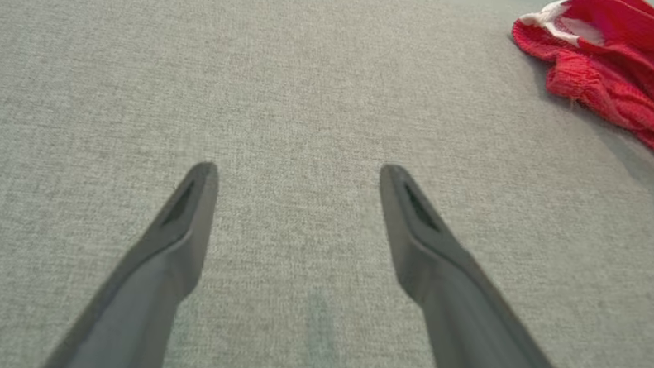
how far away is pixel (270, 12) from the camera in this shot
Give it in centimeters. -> around 24.8 cm
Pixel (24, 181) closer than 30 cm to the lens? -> yes
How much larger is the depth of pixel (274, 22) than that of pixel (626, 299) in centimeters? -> around 5.6 cm
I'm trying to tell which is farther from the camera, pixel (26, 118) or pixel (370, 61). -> pixel (370, 61)
